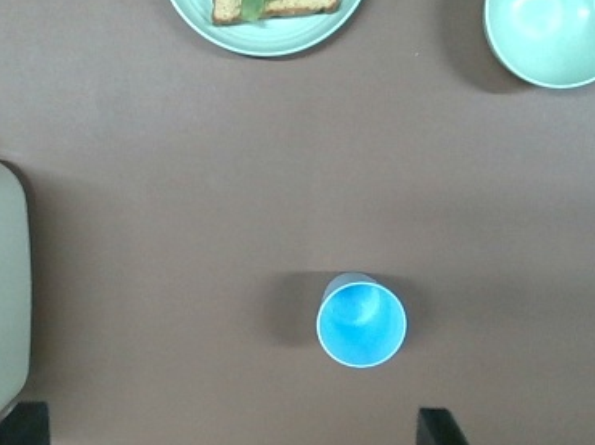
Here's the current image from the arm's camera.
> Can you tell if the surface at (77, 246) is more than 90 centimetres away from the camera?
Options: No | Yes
No
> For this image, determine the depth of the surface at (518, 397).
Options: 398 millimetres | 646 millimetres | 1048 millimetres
646 millimetres
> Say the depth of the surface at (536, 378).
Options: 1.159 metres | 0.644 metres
0.644 metres
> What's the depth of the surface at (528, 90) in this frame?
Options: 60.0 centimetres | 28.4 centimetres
60.0 centimetres
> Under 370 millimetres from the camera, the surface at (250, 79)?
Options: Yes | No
No
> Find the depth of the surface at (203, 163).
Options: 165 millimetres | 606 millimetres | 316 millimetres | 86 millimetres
606 millimetres
